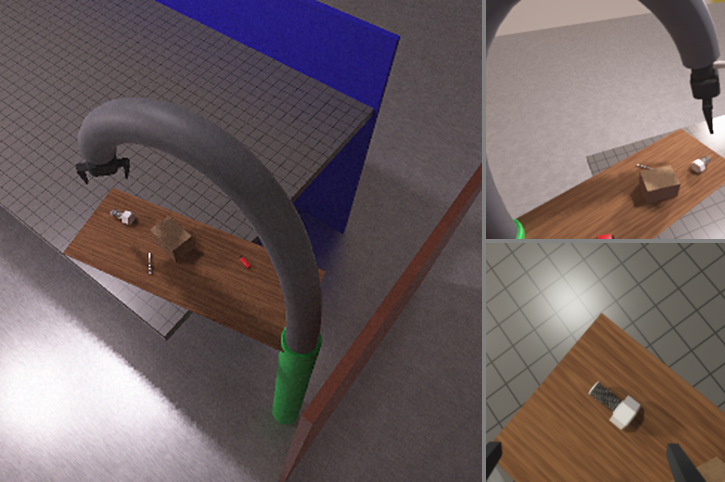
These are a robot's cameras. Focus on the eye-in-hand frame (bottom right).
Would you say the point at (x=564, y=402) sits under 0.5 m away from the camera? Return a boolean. true
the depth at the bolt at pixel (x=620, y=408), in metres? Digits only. 0.265
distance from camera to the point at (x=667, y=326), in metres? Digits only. 0.297
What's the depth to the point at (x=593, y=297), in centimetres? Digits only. 31.2
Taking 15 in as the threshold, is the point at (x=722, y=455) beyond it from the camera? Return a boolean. false
